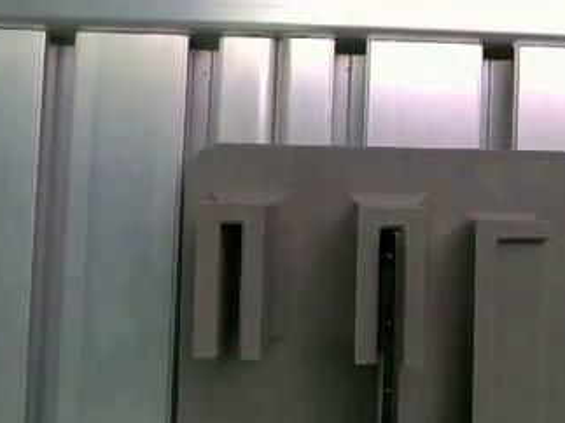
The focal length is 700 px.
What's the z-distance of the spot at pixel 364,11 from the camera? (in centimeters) 18 centimeters
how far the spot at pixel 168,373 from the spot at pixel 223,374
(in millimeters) 16 millimeters
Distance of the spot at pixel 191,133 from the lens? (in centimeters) 19 centimeters
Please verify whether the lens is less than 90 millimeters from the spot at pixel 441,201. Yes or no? no
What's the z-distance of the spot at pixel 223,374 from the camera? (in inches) 7 inches
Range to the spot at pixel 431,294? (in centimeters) 18 centimeters
